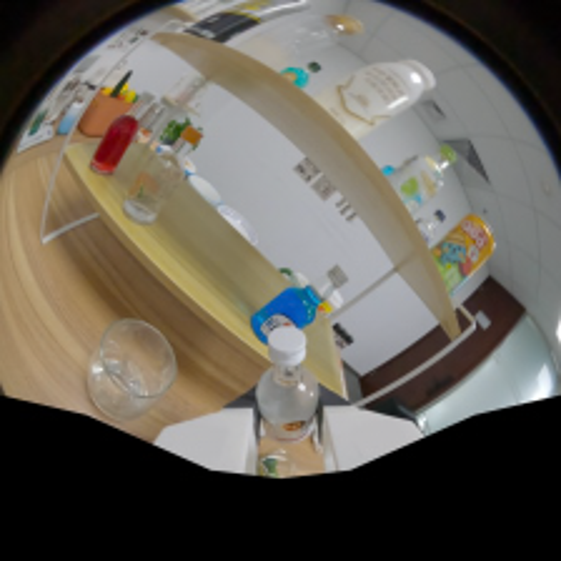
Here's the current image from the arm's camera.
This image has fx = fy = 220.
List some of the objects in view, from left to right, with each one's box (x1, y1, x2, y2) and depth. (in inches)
clear drinking glass: [88, 318, 178, 421], 6.8 in
clear glass bottle: [123, 145, 185, 225], 5.6 in
blue bottle: [250, 286, 326, 343], 7.5 in
clear plastic bottle: [388, 145, 456, 213], 5.2 in

